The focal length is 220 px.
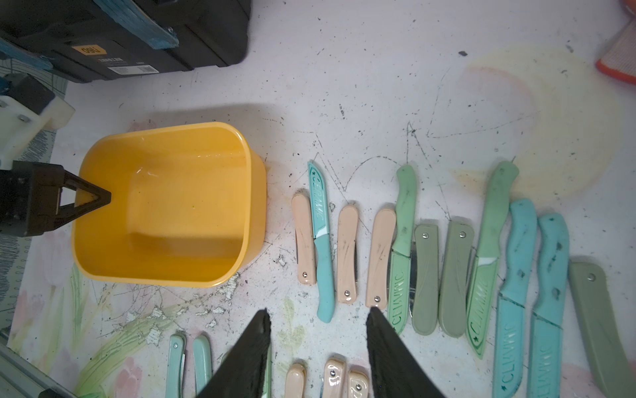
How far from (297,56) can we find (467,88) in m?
0.210

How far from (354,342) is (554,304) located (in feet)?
0.588

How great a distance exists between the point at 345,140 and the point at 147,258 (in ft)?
1.045

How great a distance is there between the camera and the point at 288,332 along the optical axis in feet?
0.864

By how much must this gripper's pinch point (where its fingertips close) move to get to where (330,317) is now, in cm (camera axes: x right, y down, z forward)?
(1.7, 7.4, 14.8)

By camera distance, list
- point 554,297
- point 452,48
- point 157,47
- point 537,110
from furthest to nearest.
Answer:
1. point 157,47
2. point 452,48
3. point 537,110
4. point 554,297

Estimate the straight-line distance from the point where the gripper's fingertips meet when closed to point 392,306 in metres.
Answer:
0.165

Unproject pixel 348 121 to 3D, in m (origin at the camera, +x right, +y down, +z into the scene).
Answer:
(0.041, -0.084, 0.271)

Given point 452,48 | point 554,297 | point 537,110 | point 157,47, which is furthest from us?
point 157,47

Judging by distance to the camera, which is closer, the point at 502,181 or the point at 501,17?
the point at 502,181

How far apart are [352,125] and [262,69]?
0.511ft

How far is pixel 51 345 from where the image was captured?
381 mm

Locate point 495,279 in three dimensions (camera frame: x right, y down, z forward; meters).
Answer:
(0.167, 0.072, 0.205)

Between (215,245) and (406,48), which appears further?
(215,245)

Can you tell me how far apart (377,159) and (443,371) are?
20.7cm

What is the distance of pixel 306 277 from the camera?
0.838ft

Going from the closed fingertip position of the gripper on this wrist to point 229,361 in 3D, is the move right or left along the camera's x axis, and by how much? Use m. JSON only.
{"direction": "left", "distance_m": 0.026}

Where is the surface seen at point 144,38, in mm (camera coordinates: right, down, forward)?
(-206, -176, 268)

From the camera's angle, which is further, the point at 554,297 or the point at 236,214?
the point at 236,214

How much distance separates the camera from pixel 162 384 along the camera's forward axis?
12.10 inches

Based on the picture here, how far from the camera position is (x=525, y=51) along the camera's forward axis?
0.224 m

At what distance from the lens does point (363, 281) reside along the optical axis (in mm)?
245

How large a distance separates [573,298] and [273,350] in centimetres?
29.5

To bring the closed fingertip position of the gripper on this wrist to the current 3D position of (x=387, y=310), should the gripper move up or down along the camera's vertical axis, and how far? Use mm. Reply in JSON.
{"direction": "down", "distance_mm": 60}

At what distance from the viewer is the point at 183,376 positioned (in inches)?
11.76

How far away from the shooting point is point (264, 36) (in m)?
0.323

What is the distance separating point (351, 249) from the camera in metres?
0.244
